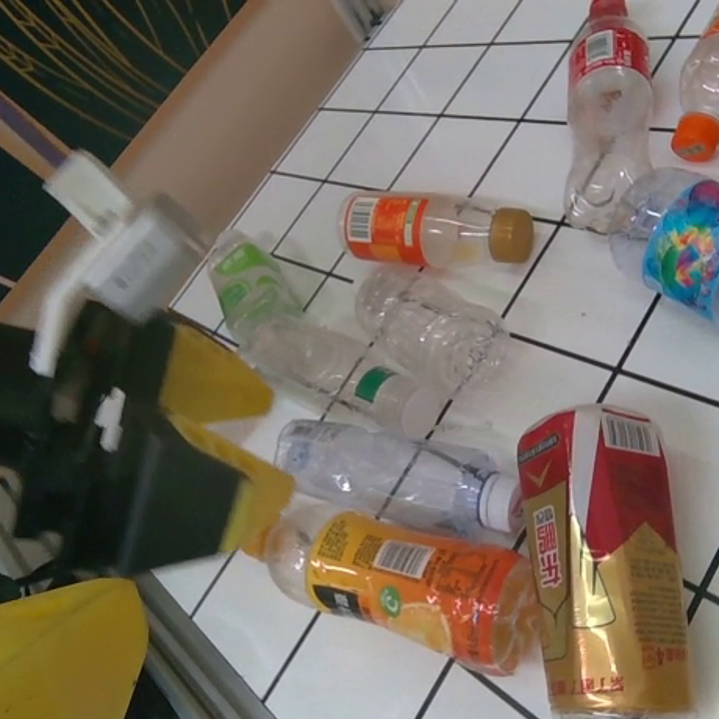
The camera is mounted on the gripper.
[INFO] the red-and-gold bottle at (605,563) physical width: 66 millimetres.
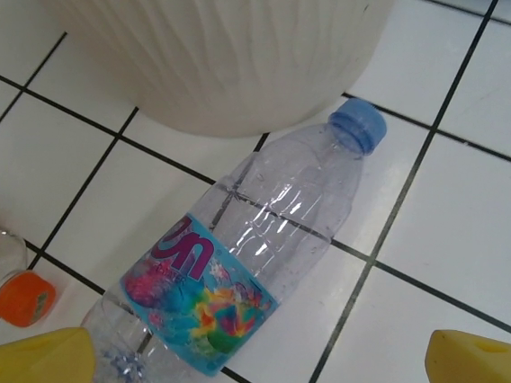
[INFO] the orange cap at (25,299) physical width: 32 millimetres.
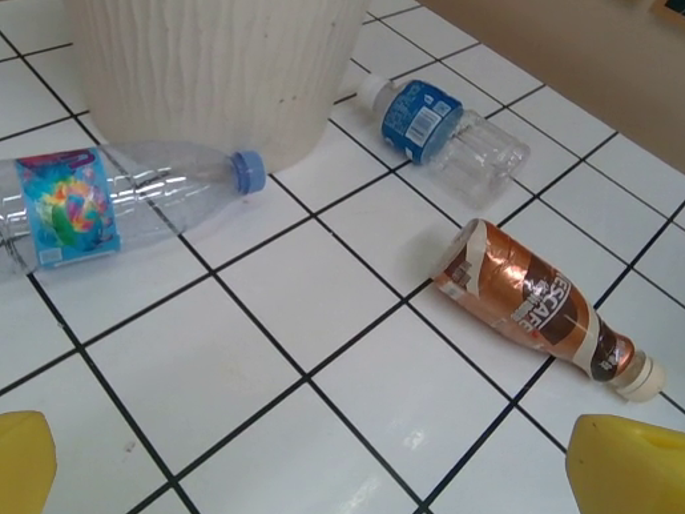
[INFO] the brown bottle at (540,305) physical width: 50 millimetres.
